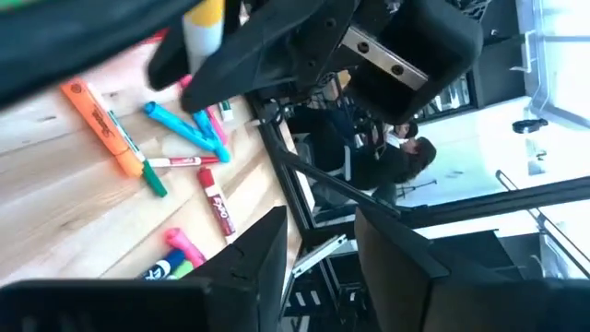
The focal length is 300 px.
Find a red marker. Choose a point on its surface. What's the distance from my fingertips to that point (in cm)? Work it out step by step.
Where the fingertips would meet: pixel (324, 221), depth ~ 11.0 cm
Red marker: pixel (214, 193), depth ~ 42.1 cm
Ahead = object depth - fingertip depth = 42.1 - 11.0 = 31.1 cm
Right of the fingertips ~ -12.7 cm
Down from the fingertips ~ 1.5 cm
Straight-line distance = sqrt(ahead**2 + right**2 + down**2) = sqrt(31.1**2 + (-12.7)**2 + 1.5**2) = 33.6 cm
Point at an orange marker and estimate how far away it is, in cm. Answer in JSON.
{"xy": [75, 88], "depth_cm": 26.4}
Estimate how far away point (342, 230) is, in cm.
68.8
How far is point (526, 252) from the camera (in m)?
3.23
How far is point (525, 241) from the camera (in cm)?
320.8
